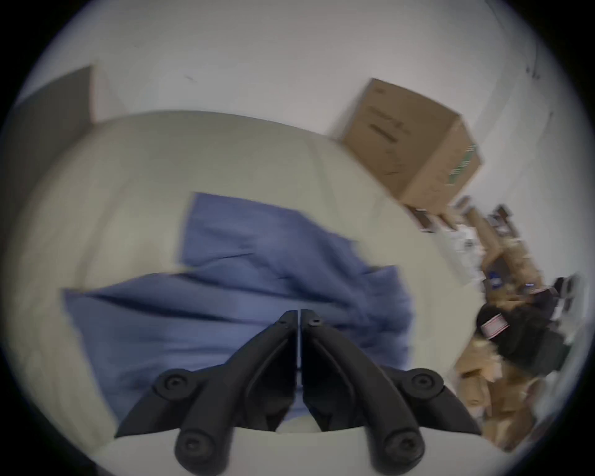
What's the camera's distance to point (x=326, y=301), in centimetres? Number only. 26.4
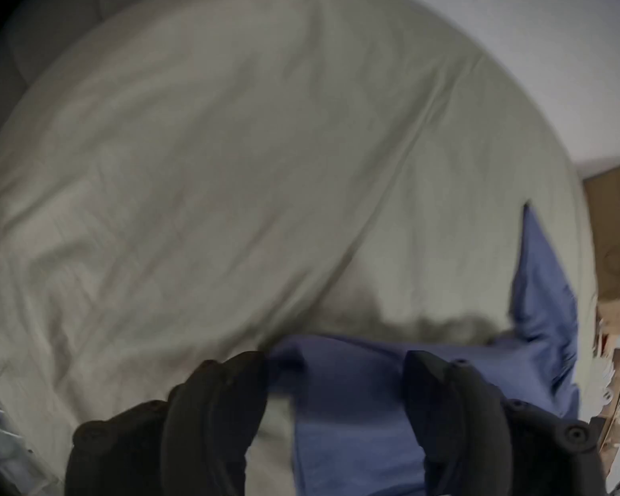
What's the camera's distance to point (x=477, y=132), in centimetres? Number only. 19.2
